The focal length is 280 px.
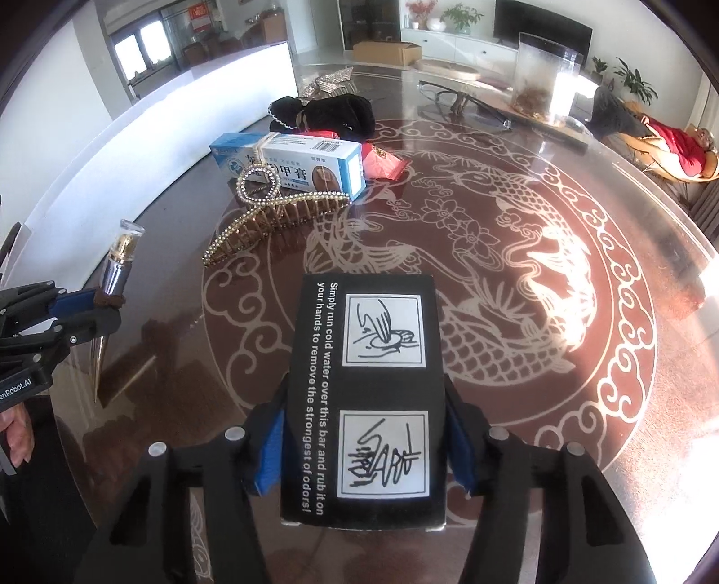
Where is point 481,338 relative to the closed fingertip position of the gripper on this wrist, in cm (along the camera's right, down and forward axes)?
(5.9, -2.1, 0.3)

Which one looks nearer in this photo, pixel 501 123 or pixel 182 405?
pixel 182 405

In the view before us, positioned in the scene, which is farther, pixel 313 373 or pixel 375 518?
pixel 313 373

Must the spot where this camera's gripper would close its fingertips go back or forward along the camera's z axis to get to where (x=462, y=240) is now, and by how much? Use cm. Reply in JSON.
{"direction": "forward", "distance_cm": 3.3}

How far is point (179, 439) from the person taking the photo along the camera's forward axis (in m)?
0.12

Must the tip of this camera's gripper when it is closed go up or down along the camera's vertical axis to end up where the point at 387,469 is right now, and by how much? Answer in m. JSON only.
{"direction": "down", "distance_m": 0.019}

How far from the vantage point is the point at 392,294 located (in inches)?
4.59

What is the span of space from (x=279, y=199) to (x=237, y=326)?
0.08 m

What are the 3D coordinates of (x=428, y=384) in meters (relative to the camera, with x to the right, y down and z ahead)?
(0.024, 0.029, 0.097)

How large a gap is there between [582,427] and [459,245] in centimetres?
13.1

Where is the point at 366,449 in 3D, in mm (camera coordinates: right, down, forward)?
(1, 49, 86)

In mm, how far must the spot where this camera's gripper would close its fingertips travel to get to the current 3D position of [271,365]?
50

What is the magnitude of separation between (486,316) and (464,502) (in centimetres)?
9.5

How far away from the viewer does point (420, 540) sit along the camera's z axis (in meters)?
0.09

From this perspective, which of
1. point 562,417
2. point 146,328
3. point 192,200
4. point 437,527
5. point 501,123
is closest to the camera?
point 437,527

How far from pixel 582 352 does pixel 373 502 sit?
137 mm

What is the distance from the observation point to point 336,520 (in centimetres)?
7.3

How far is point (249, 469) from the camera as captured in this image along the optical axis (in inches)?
2.56

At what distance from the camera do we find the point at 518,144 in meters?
0.22

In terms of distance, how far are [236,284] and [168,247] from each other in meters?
0.10

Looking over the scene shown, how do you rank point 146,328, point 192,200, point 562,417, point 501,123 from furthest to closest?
point 501,123, point 192,200, point 146,328, point 562,417

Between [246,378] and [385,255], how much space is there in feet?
0.34

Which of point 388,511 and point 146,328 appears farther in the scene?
point 146,328

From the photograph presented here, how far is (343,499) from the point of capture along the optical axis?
0.254 ft

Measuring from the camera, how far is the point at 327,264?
0.16 metres

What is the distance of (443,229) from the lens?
0.17 m

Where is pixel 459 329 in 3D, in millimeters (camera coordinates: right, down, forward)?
(49, 12, 135)
